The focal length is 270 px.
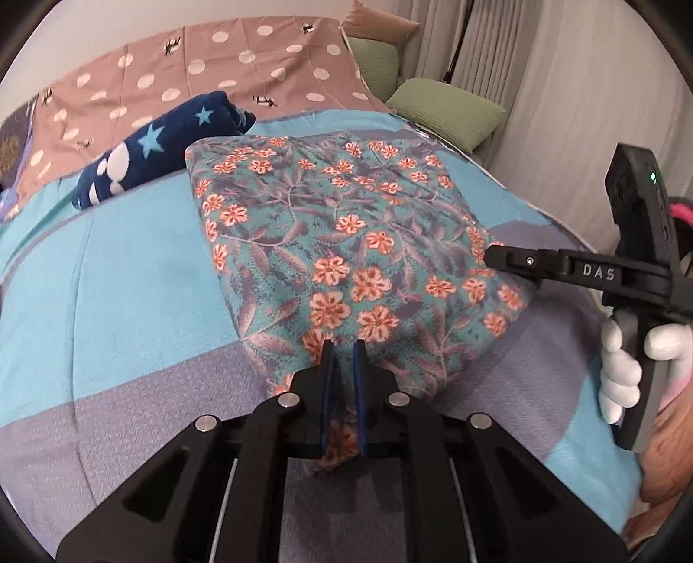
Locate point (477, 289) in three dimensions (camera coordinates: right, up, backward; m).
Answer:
(0.087, -0.005, -0.158)

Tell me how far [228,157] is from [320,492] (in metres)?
0.244

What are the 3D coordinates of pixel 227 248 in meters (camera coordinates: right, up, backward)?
(-0.065, 0.018, -0.138)

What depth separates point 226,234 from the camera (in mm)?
143

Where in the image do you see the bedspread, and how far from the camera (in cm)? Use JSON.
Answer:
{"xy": [121, 277], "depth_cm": 13.8}

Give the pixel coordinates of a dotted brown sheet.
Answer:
[225, 65]

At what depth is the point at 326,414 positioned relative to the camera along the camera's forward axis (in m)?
0.074

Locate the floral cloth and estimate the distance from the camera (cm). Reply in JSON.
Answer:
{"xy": [328, 242], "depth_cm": 15.5}

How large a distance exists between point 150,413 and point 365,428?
0.310 ft

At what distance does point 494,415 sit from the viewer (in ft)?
0.365

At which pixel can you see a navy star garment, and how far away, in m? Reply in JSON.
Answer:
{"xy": [160, 143], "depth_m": 0.273}

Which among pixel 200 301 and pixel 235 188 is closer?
pixel 200 301

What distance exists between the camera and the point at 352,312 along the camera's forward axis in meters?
0.132

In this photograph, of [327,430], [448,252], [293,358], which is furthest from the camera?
[448,252]

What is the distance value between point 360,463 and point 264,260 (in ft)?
0.359

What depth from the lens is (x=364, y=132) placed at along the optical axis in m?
0.501

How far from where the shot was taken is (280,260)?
13.9 centimetres

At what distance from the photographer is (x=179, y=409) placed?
0.089 m

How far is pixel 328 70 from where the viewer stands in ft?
2.798

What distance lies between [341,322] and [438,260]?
7.8cm
